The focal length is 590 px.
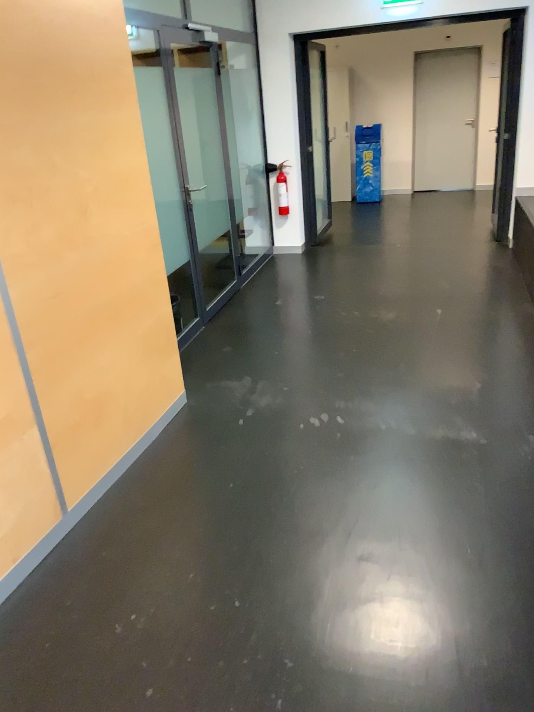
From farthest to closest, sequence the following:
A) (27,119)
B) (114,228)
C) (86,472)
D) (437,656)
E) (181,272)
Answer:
(181,272), (114,228), (86,472), (27,119), (437,656)

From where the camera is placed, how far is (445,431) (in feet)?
9.32

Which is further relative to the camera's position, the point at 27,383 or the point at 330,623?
the point at 27,383

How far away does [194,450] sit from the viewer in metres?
2.86

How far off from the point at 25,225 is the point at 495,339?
291cm

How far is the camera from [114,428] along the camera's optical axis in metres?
2.65

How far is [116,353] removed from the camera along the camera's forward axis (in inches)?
105

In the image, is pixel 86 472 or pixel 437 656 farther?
pixel 86 472

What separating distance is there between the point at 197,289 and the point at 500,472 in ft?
9.11

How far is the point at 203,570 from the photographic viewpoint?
6.68 ft

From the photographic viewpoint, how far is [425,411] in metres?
3.04

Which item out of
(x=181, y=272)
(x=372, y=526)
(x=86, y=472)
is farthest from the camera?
(x=181, y=272)

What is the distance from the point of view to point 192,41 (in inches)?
172

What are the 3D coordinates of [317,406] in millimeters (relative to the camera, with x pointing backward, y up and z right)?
(-3189, -311, 276)

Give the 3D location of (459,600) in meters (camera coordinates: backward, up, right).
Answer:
(-1.83, -0.78, 0.60)

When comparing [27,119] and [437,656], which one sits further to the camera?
[27,119]

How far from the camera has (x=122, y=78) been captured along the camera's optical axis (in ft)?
8.52

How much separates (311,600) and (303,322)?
2.68 metres

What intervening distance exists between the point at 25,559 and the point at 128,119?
6.11 ft

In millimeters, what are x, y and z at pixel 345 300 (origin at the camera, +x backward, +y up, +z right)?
(-4727, 382, 631)

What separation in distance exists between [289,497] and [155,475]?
2.08ft

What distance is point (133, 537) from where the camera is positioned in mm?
2236

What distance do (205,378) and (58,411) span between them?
147cm
